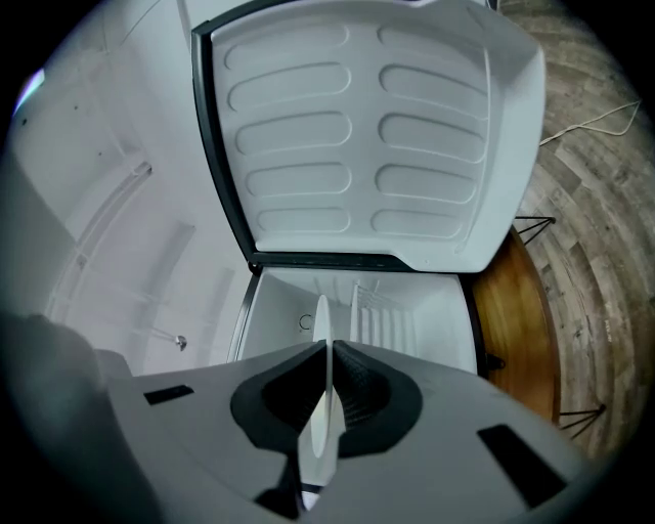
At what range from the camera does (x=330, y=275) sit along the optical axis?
0.361 metres

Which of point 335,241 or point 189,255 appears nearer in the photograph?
point 335,241

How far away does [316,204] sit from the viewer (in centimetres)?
24.6

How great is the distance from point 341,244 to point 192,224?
129.27 inches

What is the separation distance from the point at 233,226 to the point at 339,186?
20.3cm

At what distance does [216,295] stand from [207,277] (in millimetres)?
444

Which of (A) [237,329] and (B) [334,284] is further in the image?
(B) [334,284]

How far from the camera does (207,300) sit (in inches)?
103.94

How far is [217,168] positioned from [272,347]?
401 mm

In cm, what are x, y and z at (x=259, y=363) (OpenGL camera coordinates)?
(-3.6, -5.1, -6.6)

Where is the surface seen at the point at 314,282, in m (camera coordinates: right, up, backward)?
(-0.040, -0.052, -0.387)

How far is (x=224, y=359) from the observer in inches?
97.41

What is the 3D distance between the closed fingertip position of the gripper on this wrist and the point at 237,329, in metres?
0.269

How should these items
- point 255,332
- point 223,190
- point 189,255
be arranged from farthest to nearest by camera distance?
1. point 189,255
2. point 255,332
3. point 223,190

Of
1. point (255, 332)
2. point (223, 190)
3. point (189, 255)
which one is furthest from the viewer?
point (189, 255)

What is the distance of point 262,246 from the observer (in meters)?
0.290

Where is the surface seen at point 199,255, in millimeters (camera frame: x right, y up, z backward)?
(-2578, 142, -2500)

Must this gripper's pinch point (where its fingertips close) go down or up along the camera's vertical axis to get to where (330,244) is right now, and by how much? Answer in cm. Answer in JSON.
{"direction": "up", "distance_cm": 8.8}

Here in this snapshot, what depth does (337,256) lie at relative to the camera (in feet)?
1.000

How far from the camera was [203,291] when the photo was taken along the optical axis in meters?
2.579

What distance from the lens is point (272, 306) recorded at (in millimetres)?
370

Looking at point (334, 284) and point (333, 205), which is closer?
point (333, 205)

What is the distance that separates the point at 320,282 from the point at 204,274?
3391 millimetres

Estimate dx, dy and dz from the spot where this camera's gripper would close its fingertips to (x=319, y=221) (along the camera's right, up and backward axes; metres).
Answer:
(-0.012, 0.126, -0.163)

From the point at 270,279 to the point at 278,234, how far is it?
0.440 ft

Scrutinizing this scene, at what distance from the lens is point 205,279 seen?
8.676 ft
